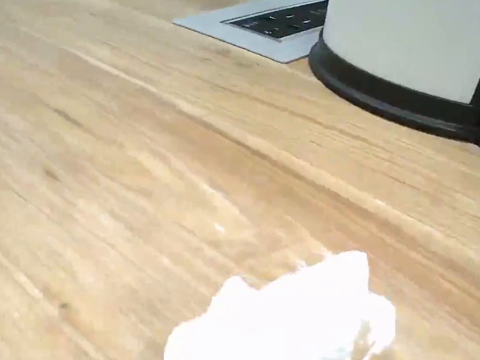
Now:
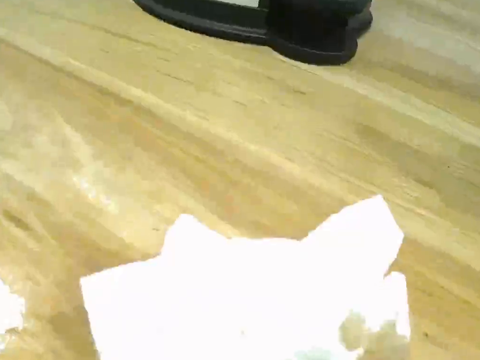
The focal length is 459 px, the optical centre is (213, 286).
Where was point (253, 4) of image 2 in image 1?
[464, 100]
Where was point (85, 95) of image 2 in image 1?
[318, 203]
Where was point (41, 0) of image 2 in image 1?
[221, 74]
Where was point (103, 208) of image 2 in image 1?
out of view
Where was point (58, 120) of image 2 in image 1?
[301, 235]
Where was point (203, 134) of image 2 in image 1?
[458, 259]
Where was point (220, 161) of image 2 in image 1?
out of view
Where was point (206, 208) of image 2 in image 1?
out of view
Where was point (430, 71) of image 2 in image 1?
out of view
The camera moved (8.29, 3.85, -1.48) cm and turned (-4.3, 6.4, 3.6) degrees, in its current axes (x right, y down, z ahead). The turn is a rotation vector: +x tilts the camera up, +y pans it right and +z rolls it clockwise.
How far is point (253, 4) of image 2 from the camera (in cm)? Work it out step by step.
Same point in image 1: (464, 100)
Lens distortion: too large to triangulate
Depth by eye ≈ 26.5 cm
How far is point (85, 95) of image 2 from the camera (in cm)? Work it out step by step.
Same point in image 1: (318, 203)
Lens distortion: small
Corrected for the turn = (318, 203) rotated by (4.3, -6.4, -3.6) degrees = (260, 164)
Parallax in x = 260 - 85 = 175 px
Pixels from centre = 260 - 213 = 47 px
Depth = (focal length * move right - pixels from centre * move ahead) / parallax = (459 * 8.29 - 47 * (-1.48)) / 175 = (3805.11 - (-69.56)) / 175 = 3874.67 / 175 = 22.1 cm
